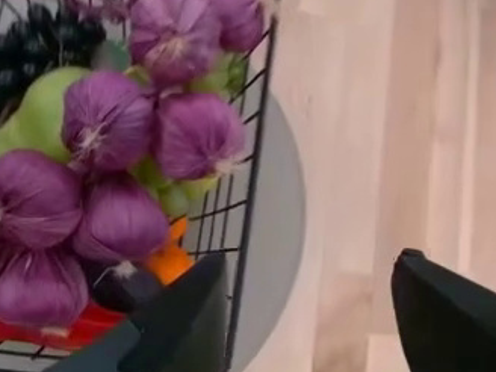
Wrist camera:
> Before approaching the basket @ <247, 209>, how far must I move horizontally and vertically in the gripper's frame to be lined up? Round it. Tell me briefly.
The gripper should go 0.02 meters left and 0.06 meters down.
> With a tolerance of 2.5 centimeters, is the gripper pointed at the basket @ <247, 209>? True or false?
false
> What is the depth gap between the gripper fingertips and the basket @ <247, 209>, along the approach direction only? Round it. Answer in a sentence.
Depth-wise, along the approach, the basket @ <247, 209> lies in front of the fingers by 0.18 meters.
